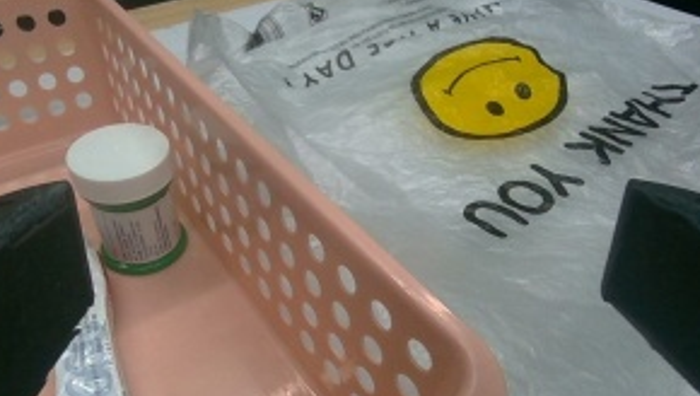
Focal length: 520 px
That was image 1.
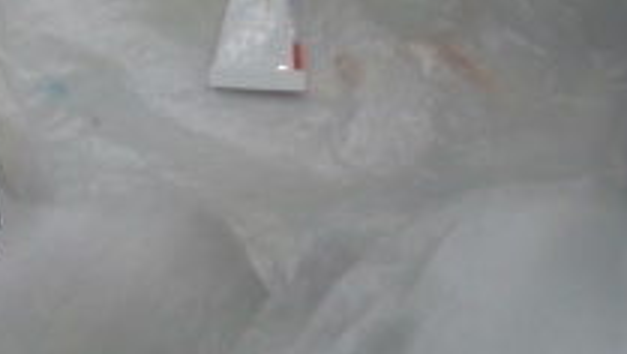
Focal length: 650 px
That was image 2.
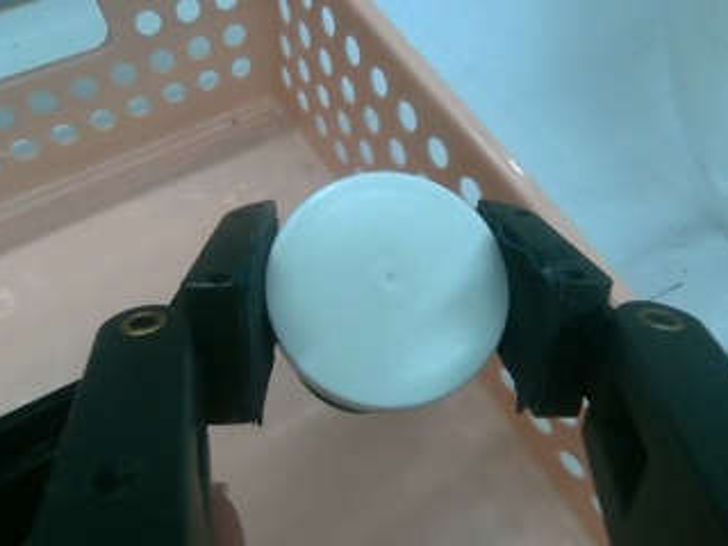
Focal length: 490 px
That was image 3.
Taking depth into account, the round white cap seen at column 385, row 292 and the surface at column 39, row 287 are 153 mm apart.
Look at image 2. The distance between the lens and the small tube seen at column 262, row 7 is 247 mm.
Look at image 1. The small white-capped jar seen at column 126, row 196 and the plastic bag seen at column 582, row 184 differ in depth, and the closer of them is the small white-capped jar.
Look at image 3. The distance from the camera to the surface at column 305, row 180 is 207 mm.
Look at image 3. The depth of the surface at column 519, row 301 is 90 mm.
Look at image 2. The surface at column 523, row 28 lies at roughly 270 mm from the camera.
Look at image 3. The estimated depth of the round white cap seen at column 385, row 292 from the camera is 91 mm.
